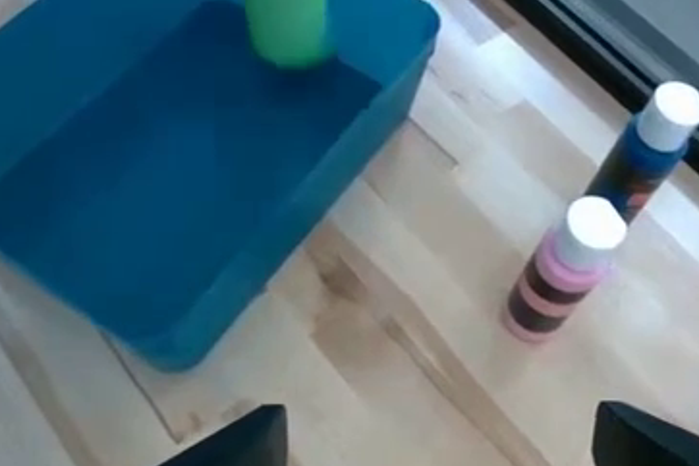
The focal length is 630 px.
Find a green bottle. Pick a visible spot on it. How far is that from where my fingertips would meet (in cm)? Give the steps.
Where the fingertips would meet: at (457, 435), depth ≈ 10.9 cm
Green bottle: at (304, 26), depth ≈ 36.4 cm
Ahead = object depth - fingertip depth = 36.4 - 10.9 = 25.5 cm
Right of the fingertips ≈ -6.4 cm
Down from the fingertips ≈ -19.3 cm
Straight-line distance = sqrt(ahead^2 + right^2 + down^2) = sqrt(25.5^2 + (-6.4)^2 + (-19.3)^2) = 32.6 cm
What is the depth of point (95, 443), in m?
0.312
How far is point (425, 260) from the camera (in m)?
0.372
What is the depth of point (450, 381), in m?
0.343
